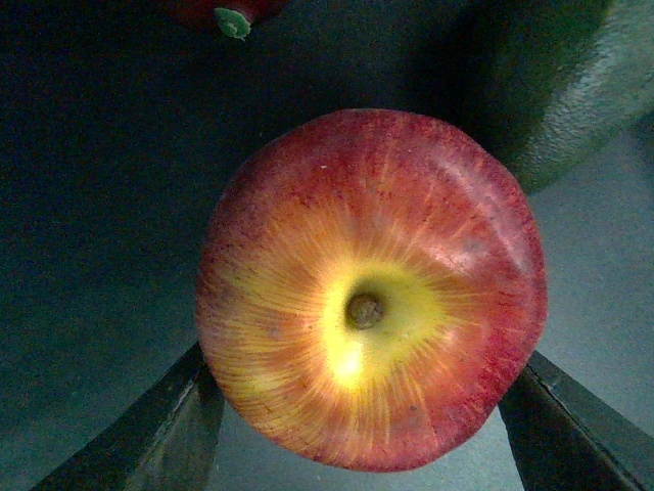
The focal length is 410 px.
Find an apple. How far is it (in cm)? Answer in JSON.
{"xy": [371, 301], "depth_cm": 7.2}
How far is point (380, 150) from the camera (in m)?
0.066
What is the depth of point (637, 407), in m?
0.147
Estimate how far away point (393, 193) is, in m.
0.066
